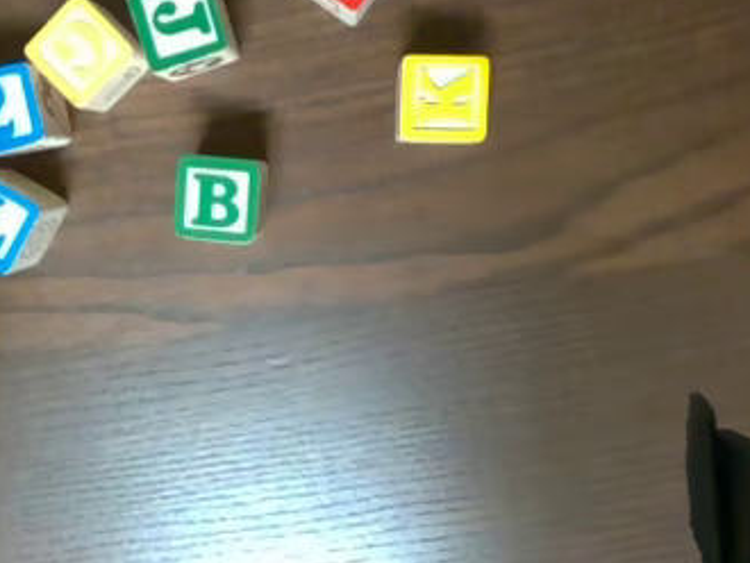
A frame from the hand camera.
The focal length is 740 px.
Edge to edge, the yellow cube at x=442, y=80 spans 31 mm.
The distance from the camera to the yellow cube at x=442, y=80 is 260 mm.
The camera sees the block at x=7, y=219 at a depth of 276 mm.
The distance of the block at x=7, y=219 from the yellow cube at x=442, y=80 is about 167 mm.
